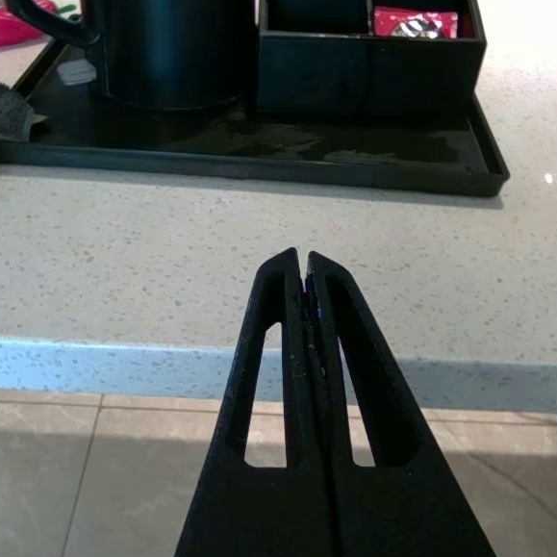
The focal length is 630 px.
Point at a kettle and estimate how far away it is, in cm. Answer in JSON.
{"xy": [164, 32], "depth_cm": 44.1}
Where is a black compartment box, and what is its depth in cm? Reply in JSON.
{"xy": [336, 70], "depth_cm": 46.1}
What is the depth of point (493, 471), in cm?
126.6
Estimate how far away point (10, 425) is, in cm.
133.9
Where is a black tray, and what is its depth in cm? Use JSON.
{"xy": [429, 155], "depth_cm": 44.4}
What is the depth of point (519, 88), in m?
0.54
